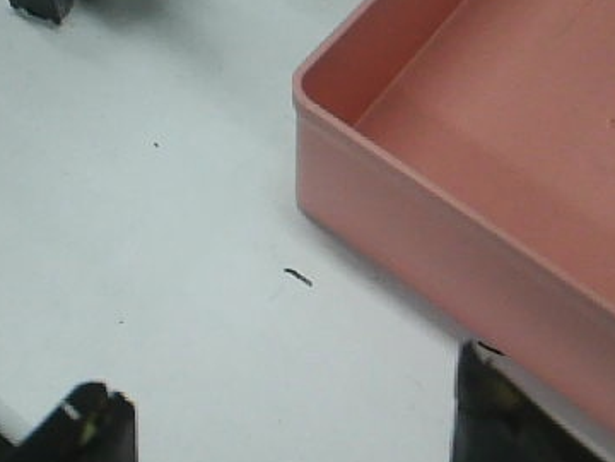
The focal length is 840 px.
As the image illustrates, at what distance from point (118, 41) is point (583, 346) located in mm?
283

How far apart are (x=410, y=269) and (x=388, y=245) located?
1.6 centimetres

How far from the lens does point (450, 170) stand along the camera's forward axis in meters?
0.440

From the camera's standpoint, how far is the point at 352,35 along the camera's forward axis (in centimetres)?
35.8

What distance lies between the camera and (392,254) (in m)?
0.390

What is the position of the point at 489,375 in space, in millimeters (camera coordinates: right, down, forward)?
(24, 19, 111)

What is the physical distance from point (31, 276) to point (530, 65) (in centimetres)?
29.0

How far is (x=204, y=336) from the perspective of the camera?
1.278 ft

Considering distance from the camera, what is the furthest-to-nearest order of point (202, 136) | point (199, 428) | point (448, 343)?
point (202, 136) > point (448, 343) > point (199, 428)

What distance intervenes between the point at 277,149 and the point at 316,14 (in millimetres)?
94

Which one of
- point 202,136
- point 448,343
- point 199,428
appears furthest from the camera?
point 202,136

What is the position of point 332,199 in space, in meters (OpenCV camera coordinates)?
(0.011, -0.014, 0.384)

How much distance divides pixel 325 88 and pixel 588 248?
16.3cm

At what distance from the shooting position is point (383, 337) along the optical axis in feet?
1.312

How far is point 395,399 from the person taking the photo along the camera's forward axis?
1.273 feet

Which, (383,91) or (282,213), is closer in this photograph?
(282,213)

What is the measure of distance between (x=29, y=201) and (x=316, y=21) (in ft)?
0.621

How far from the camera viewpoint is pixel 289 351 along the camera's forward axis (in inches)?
15.42

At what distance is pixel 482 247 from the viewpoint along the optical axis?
33.1 centimetres

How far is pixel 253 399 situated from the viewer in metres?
0.380

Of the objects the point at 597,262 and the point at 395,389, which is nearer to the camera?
the point at 395,389

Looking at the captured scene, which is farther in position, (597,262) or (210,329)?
(597,262)

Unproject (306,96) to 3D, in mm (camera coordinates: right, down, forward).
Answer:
(0, -53, 331)
